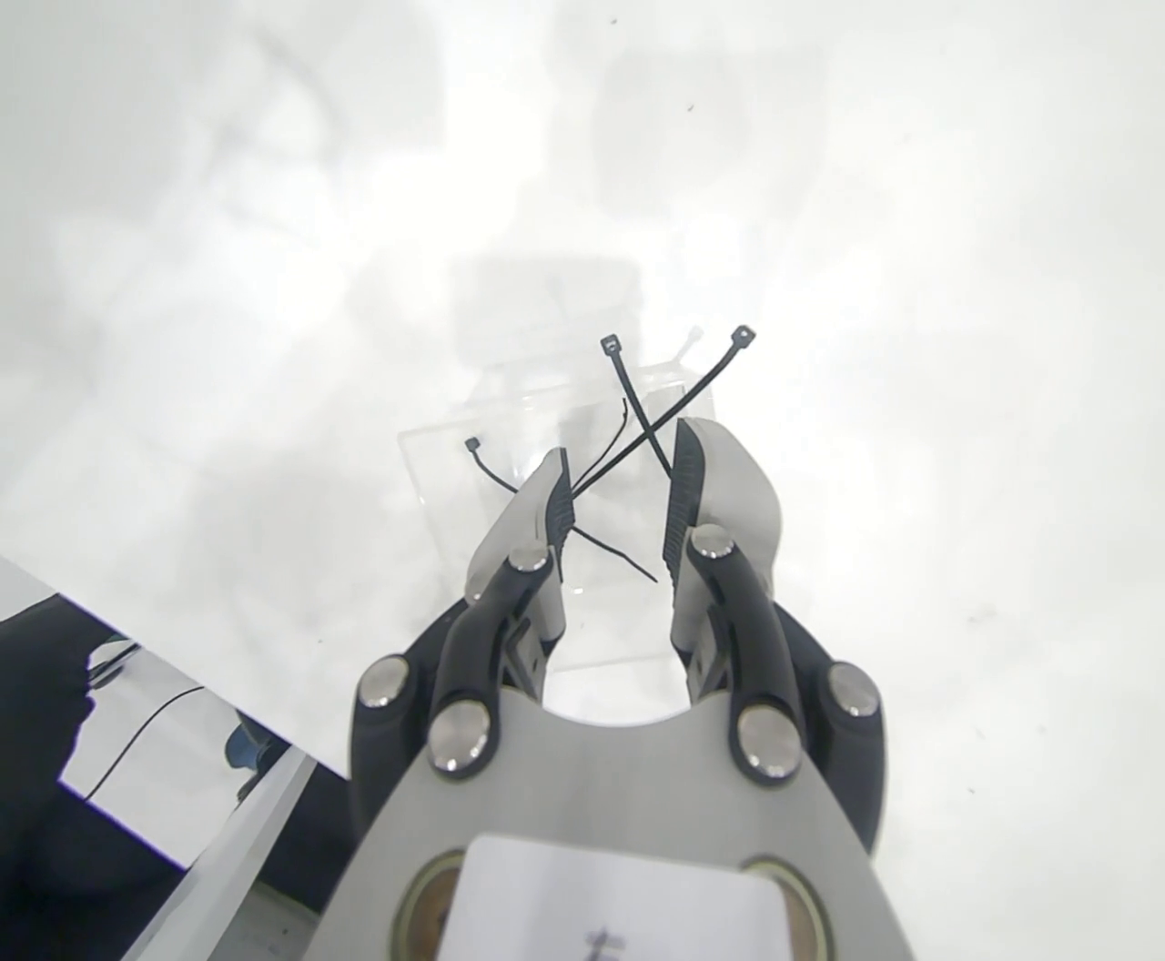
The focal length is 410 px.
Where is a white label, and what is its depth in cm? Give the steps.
Location: (528, 899)
Endpoints: (454, 898), (782, 898)
Span in the image = 782 - 454 = 328 px
Real span ~ 3.5 cm
Depth = focal length * real span / span in the image = 410 * 3.5 / 328 = 4.4 cm
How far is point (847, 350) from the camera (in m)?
0.149
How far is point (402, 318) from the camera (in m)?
0.149
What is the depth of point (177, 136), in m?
0.136
